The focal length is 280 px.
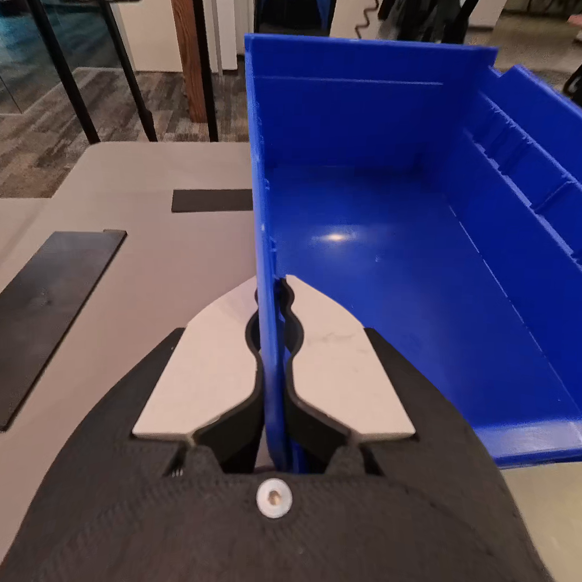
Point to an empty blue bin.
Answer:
[358, 130]

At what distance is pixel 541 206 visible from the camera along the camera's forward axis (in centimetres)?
21.0

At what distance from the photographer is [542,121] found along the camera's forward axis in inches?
8.36

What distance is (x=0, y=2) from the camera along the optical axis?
164.26 inches

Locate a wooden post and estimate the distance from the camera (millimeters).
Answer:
[188,39], 1949 millimeters

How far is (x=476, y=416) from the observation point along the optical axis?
17.9 centimetres

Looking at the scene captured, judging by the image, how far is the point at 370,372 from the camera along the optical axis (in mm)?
78

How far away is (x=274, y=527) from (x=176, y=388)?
40 mm

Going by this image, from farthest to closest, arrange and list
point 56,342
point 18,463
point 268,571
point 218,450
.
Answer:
point 56,342 → point 18,463 → point 218,450 → point 268,571

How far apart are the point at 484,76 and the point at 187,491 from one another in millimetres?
346

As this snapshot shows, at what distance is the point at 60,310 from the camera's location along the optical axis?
0.222 m

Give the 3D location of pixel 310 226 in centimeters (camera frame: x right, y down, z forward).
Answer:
(1.6, -5.8, 25.9)

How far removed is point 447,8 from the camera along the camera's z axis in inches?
121.56

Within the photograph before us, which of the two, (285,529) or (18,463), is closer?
(285,529)

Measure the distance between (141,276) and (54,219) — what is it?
0.462ft

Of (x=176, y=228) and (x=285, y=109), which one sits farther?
(x=176, y=228)

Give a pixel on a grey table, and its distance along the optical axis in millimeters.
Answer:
[166,279], 257 millimeters

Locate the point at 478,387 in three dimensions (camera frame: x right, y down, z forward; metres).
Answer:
(0.121, 0.063, 0.189)

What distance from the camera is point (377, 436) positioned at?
62mm

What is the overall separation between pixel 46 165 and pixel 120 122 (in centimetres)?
76.1
